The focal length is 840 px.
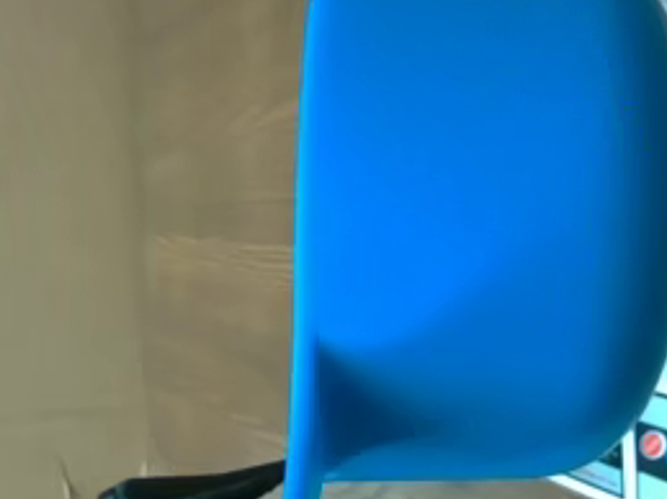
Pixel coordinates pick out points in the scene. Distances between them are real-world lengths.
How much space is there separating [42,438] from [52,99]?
0.42 m

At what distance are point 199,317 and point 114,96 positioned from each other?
0.33 meters

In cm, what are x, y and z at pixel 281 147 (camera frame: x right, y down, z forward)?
(-4.3, -8.3, 69.5)

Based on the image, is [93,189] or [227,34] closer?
[227,34]

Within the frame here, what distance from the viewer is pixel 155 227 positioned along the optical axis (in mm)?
1020

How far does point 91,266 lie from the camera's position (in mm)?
1047

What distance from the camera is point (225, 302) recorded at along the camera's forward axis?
2.692ft

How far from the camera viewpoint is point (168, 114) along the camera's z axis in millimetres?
951

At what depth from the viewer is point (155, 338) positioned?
1041 millimetres

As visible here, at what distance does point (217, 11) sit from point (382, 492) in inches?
19.07

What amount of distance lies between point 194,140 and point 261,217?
0.19m

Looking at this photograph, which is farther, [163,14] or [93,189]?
[93,189]

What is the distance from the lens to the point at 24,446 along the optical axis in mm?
1028

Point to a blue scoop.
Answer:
(500, 201)

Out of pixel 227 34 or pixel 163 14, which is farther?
pixel 163 14

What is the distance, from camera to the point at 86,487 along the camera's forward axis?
1072 mm

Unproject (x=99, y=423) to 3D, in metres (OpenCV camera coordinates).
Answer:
(-0.307, 0.227, 1.072)

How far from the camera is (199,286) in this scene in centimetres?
88.7
